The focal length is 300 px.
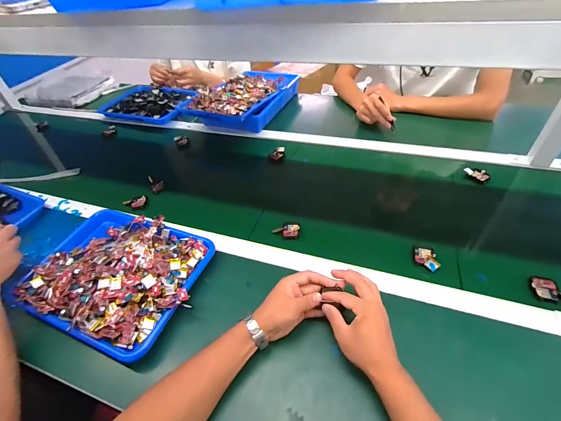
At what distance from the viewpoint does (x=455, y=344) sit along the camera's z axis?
44.2 cm

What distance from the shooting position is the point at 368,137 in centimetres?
93.0

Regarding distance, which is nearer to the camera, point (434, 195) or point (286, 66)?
point (434, 195)

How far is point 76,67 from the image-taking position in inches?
67.30

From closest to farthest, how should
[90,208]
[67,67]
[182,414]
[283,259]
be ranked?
1. [182,414]
2. [283,259]
3. [90,208]
4. [67,67]

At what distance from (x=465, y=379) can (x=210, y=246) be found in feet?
1.515

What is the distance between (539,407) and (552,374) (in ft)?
0.195

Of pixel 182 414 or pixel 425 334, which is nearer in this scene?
pixel 182 414

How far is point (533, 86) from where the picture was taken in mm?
2113

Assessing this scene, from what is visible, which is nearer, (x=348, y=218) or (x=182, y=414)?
(x=182, y=414)

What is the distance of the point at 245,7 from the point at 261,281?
1.440 ft

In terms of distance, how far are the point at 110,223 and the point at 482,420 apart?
0.761 m

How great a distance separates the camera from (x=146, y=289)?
1.672 ft

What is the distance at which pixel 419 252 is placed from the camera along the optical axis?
559 mm

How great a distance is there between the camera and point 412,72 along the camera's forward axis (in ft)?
3.098

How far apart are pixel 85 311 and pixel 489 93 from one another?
105.8 centimetres

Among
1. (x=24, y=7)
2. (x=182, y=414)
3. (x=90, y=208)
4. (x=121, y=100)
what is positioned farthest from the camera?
(x=121, y=100)

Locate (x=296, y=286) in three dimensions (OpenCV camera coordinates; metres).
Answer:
(0.025, 0.120, 0.465)

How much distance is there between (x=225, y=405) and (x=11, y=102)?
1.463 meters

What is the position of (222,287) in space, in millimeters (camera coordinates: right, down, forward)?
(-110, 145, 555)

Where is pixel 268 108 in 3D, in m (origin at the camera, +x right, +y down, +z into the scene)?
(-0.038, -0.319, 0.920)

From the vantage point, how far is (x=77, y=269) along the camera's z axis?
546 mm

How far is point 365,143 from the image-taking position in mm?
854
